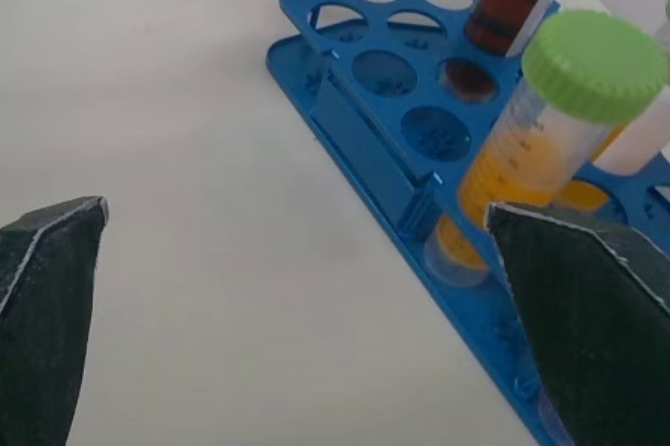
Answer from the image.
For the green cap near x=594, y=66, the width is 0.032 metres.
